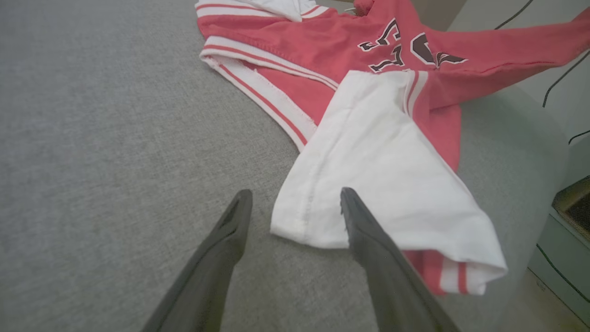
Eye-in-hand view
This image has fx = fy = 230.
Compute the depth of the spot at pixel (263, 234) in camera coordinates. Measure in mm.
=> 111
Compute the depth of the spot at pixel (115, 105) in camera coordinates. Measure in mm.
=> 124
Compute the depth of the spot at pixel (94, 260) in camera coordinates. Measure in mm.
=> 84
Compute the depth of the spot at pixel (73, 81) in camera coordinates. Measure in mm.
=> 126
Compute the depth of the spot at pixel (108, 164) in camera coordinates. Measure in mm.
=> 105
Compute the depth of the spot at pixel (334, 113) in camera coordinates. Measure in mm.
=> 140
What's the z-distance of the spot at pixel (102, 145) from the camera, in mm?
=> 109
The spot at pixel (108, 164) and the spot at pixel (334, 113): distance, in mm?
=> 124
